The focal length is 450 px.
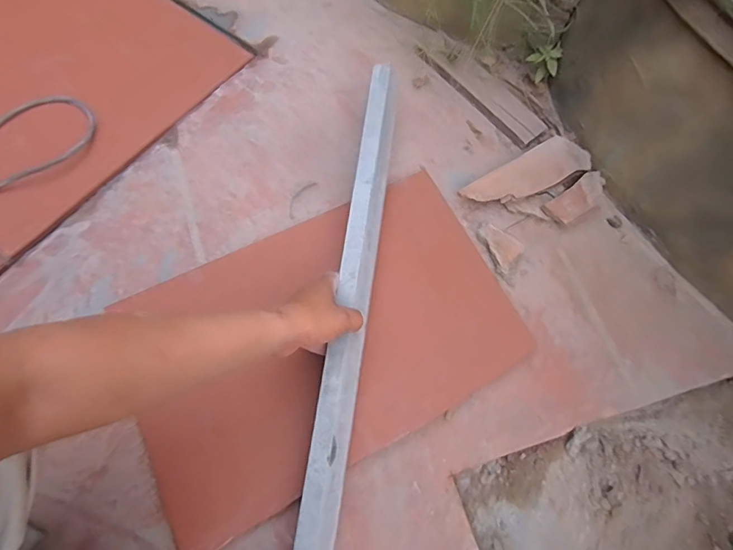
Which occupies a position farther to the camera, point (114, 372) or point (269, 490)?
point (269, 490)

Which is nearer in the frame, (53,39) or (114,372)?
(114,372)

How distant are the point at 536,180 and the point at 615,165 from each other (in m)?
0.120

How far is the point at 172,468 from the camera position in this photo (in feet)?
1.793

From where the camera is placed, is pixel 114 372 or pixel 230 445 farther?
pixel 230 445

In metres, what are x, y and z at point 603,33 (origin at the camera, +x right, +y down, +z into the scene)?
(0.330, -0.336, 0.623)

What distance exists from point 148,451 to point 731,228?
2.547ft

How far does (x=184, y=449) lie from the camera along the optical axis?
55.4 cm

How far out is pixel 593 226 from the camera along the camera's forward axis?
2.226 ft

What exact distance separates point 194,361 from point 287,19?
71.2 cm

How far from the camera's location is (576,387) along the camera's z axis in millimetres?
610

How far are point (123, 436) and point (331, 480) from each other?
27.8 cm

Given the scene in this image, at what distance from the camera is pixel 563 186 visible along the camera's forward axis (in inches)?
27.07

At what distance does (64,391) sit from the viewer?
29.3 cm

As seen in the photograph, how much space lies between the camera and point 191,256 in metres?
0.646

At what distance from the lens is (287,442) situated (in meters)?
0.556

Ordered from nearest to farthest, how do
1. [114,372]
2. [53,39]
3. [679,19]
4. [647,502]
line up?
[114,372]
[679,19]
[647,502]
[53,39]

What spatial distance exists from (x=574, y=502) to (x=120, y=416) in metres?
0.554

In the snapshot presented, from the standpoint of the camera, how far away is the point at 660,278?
26.50 inches

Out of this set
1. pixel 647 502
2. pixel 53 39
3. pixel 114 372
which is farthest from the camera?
pixel 53 39

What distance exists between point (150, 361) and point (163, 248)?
0.353 metres

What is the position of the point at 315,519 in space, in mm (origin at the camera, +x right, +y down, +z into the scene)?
(-53, 255, 466)

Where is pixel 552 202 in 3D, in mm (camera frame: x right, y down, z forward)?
(279, -108, 668)
